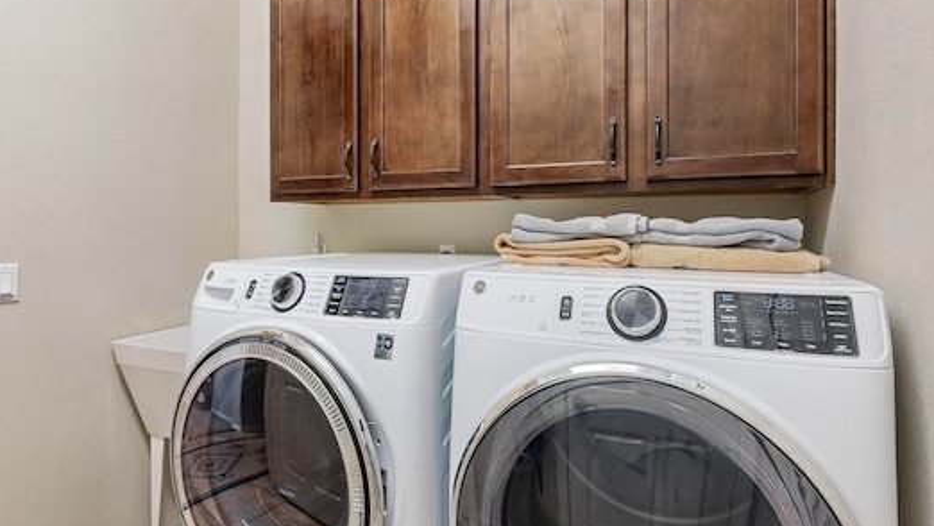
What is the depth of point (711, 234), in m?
1.078
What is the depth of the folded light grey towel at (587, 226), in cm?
118.2
